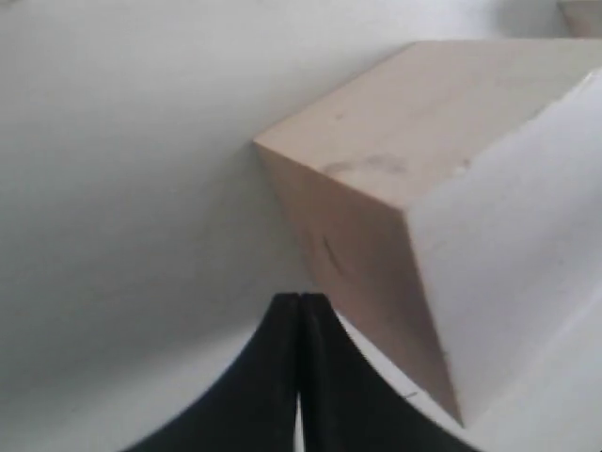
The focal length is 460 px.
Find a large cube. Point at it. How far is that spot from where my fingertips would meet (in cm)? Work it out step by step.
Where the fingertips would meet: pixel (305, 328), depth ≈ 12.0 cm
Large cube: pixel (437, 184), depth ≈ 9.2 cm
Forward = object depth - fingertip depth = 9.2 - 12.0 = -2.8 cm
Right of the fingertips ≈ 2.6 cm
Down from the fingertips ≈ -3.6 cm
Straight-line distance = sqrt(forward^2 + right^2 + down^2) = sqrt((-2.8)^2 + 2.6^2 + (-3.6)^2) = 5.2 cm
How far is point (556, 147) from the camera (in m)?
0.107
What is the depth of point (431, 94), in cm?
13.0
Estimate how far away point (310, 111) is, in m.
0.159
